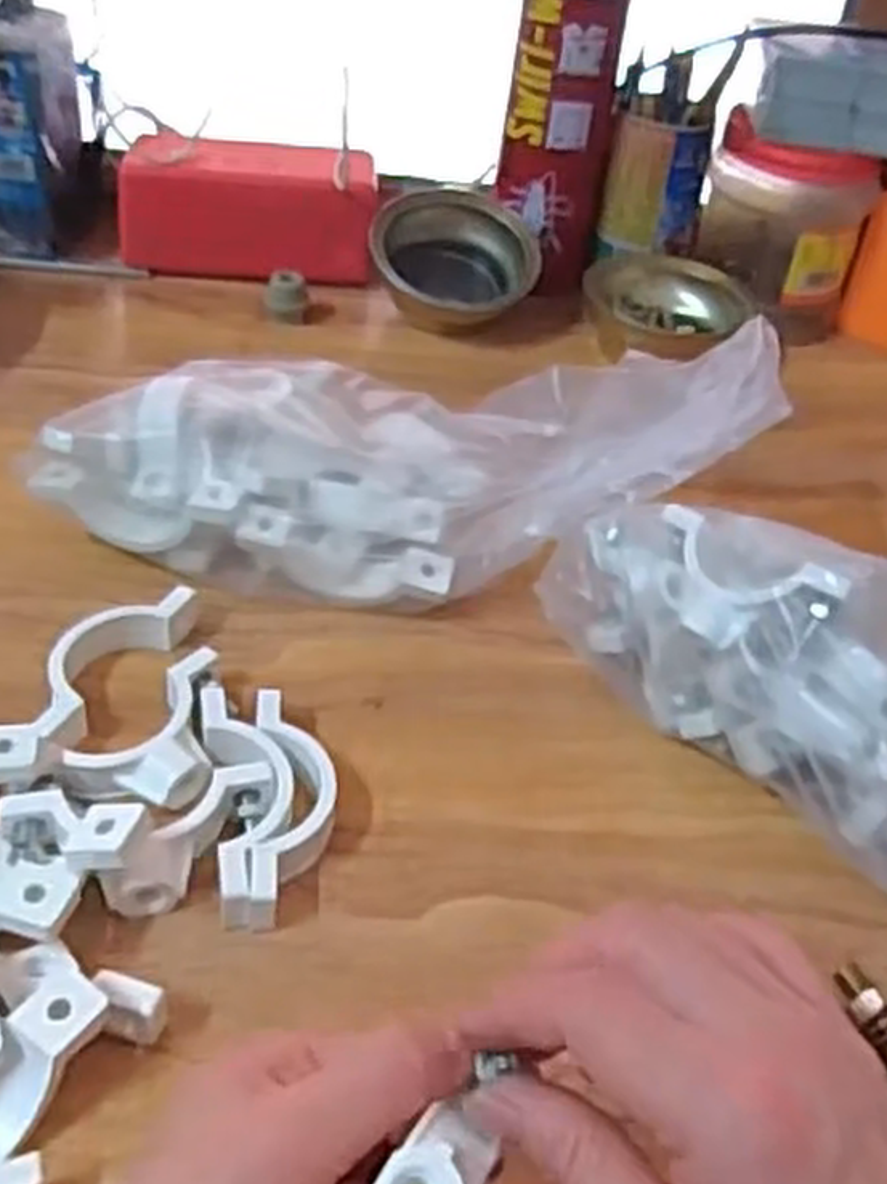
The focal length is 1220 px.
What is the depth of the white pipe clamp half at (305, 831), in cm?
41.6
